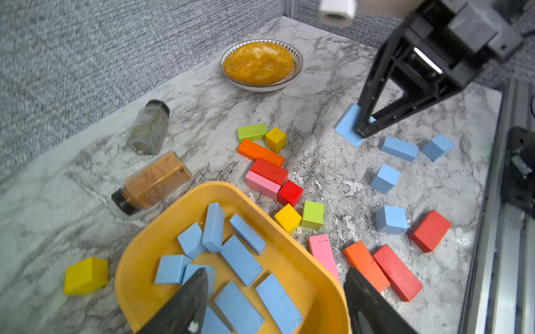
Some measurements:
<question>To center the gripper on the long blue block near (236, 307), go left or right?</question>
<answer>left</answer>
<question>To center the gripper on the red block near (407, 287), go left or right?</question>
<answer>right</answer>
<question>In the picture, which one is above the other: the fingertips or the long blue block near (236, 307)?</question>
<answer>the fingertips</answer>
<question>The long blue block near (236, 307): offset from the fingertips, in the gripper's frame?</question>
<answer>44 mm to the left, then 150 mm down, then 67 mm forward</answer>
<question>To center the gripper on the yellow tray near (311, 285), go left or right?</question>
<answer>right</answer>
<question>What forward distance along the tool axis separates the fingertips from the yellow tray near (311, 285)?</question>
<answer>about 91 mm</answer>
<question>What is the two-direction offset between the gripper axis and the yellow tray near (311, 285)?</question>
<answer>49 mm to the right, then 147 mm down</answer>
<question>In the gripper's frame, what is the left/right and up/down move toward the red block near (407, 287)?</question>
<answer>170 mm to the right, then 142 mm down</answer>
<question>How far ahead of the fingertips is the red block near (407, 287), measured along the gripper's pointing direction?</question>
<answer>about 86 mm</answer>
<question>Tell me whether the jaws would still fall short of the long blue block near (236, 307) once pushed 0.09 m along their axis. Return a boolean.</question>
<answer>false</answer>
